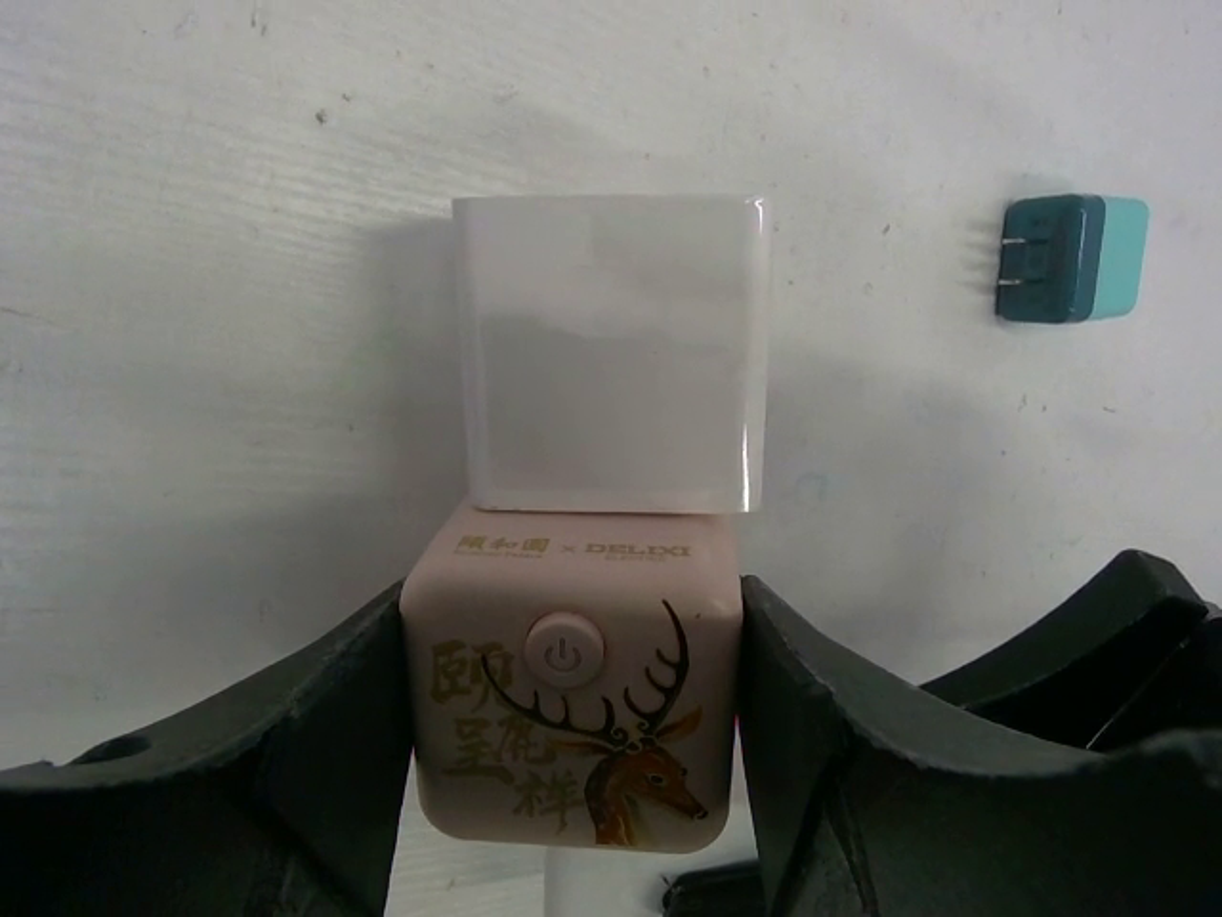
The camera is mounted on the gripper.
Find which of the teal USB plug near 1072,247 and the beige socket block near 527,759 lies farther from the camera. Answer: the teal USB plug
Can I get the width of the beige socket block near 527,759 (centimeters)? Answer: roughly 5.2 centimeters
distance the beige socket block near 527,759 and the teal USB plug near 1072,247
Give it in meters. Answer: roughly 0.228 meters
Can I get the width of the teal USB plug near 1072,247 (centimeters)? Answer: roughly 4.8 centimeters
